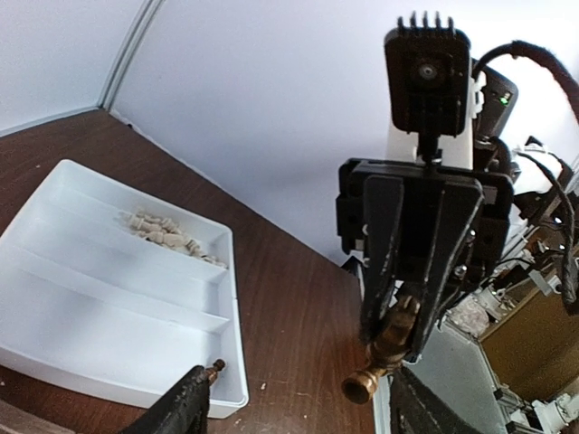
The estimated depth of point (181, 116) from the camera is 61.1 centimetres.
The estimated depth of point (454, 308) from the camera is 79.7 centimetres.
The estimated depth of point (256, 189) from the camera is 66.8 centimetres.
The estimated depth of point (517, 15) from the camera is 41.8 centimetres.
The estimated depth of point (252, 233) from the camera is 55.8 centimetres.
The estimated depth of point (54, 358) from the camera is 19.0 centimetres.
